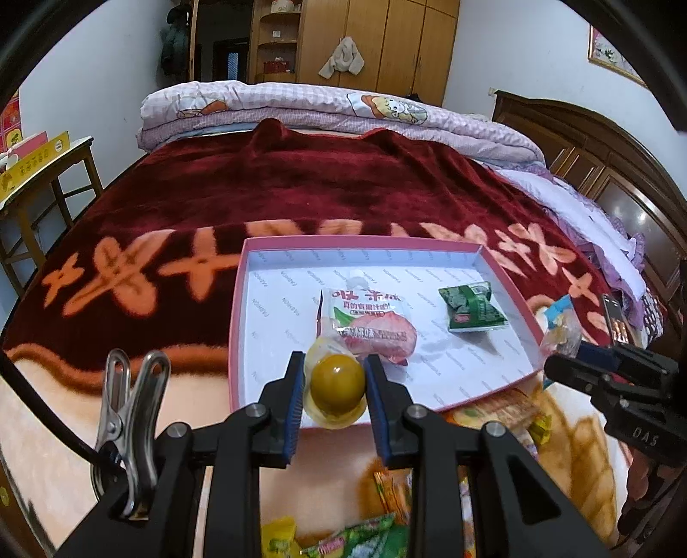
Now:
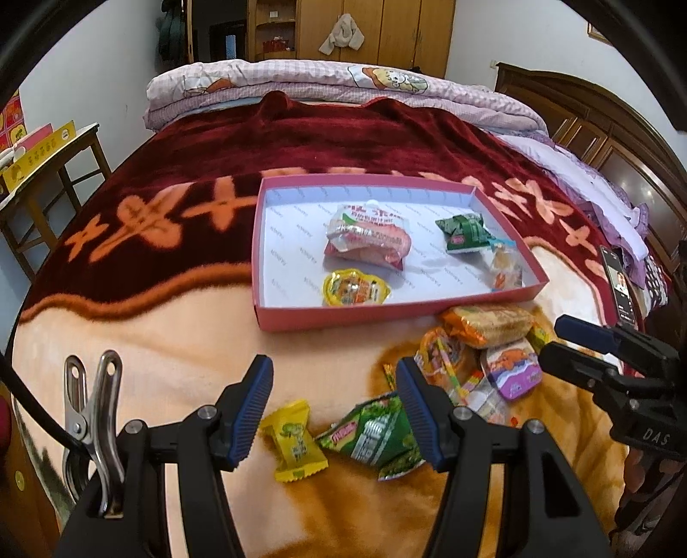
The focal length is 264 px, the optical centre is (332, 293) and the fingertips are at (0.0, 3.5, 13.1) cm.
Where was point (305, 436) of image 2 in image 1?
[293, 550]
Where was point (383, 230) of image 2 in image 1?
[384, 323]
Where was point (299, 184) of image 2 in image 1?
[286, 246]
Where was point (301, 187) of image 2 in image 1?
[289, 249]
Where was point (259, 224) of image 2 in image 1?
[239, 297]
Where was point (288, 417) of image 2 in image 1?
[275, 533]
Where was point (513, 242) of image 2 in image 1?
[518, 311]
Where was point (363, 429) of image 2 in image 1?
[351, 552]
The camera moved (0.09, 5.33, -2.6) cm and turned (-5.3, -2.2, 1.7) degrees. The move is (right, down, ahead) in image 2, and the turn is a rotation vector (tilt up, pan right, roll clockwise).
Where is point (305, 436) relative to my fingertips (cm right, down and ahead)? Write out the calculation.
In image 1: (293, 550)
Lens distortion: too large to triangulate
Estimated depth ≈ 13.1 cm
Right of the camera ≈ -1.5 cm
Down from the camera ≈ 8.0 cm
From the fingertips = (right, down, depth) − fingertips = (-1.5, 8.0, 13.1) − (0.0, 3.5, 13.1) = (-1.5, 4.5, 0.0) cm
Is that point where the fingertips would close? no
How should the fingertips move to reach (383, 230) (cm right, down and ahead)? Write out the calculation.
In image 1: (384, 323)
Lens distortion: small
Without the rotation = (384, 323) rotated by (5.3, 2.2, -1.7) degrees = (395, 297)
Parallax in y = 297 − 230 = 67 px
Pixels from centre = 297 − 293 = 4 px
Depth = (focal length × move down − pixels from centre × move ahead) / parallax = (264 × 5.33 − 4 × (-2.6)) / 67 = (1407.12 − (-10.4)) / 67 = 1417.52 / 67 = 21.2 cm
Right of the camera ≈ 4.2 cm
Down from the camera ≈ -5.3 cm
From the fingertips = (right, down, depth) − fingertips = (4.2, -5.3, 21.2) − (0.0, 3.5, 13.1) = (4.2, -8.8, 8.1) cm
Is that point where the fingertips would close? no
